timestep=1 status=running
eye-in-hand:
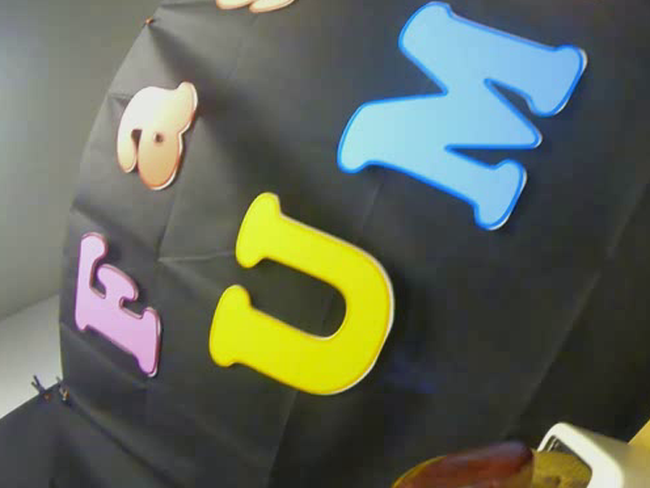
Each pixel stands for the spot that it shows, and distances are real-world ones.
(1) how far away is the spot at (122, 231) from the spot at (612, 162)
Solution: 0.889 metres
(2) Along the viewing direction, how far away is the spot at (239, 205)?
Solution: 0.702 metres
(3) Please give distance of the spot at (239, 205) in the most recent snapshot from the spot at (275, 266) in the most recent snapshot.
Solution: 0.135 metres
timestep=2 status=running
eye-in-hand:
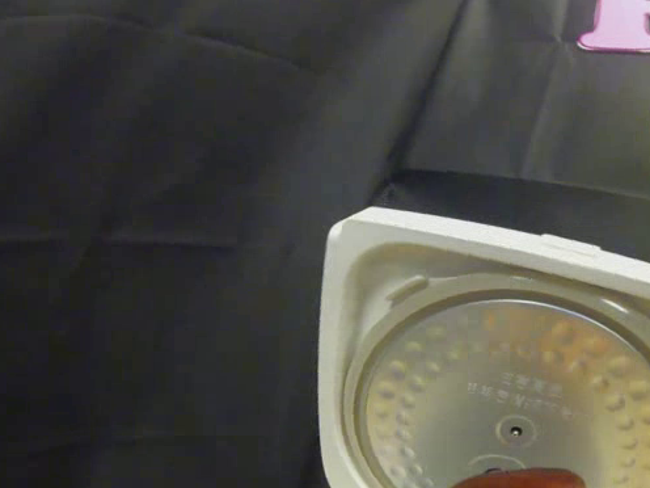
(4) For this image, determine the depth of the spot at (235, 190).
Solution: 0.728 metres
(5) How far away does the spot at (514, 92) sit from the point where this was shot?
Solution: 0.725 metres
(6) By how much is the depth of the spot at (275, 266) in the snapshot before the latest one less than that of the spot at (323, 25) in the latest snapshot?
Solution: 0.119 metres
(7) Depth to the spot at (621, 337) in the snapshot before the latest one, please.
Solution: 0.480 metres
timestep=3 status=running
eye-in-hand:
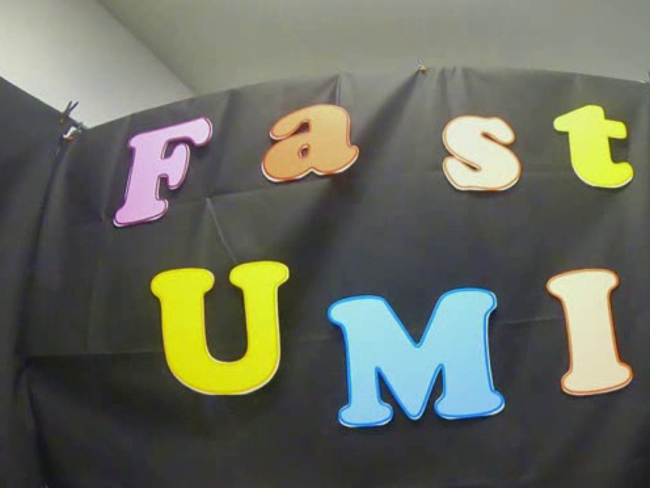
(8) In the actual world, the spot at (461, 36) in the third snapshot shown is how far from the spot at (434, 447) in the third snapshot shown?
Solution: 2.294 metres
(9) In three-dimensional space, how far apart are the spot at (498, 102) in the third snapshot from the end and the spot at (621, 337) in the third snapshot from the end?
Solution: 0.426 metres
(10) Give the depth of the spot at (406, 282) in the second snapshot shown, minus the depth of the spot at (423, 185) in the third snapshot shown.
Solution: -0.694 metres
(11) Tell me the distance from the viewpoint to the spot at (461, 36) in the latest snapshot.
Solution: 2.040 metres
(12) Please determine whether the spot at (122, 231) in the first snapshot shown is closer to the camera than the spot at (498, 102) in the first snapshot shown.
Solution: no
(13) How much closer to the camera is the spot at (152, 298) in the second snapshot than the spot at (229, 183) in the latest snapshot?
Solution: 0.336 metres
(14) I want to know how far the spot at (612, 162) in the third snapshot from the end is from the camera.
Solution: 0.467 metres
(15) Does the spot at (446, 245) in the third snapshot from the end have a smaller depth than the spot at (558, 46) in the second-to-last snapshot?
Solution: yes
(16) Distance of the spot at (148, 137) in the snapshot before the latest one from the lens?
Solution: 0.637 metres
